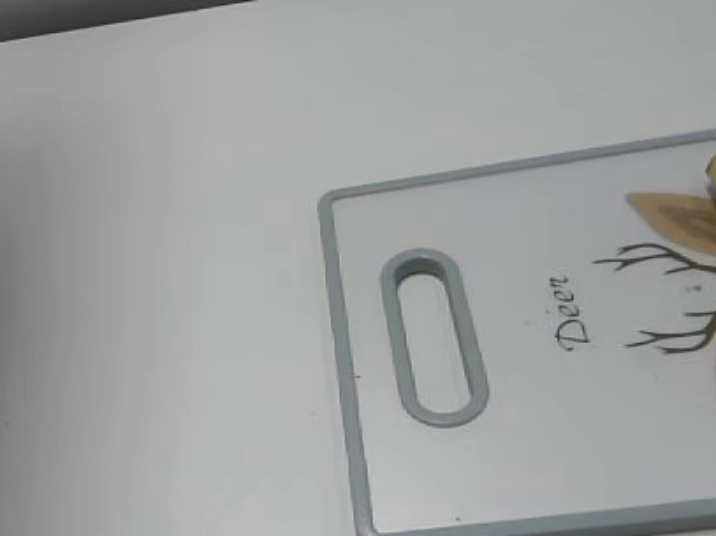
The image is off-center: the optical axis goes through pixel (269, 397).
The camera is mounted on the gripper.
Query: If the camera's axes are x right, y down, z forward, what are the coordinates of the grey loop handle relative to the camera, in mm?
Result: 75, -67, 438
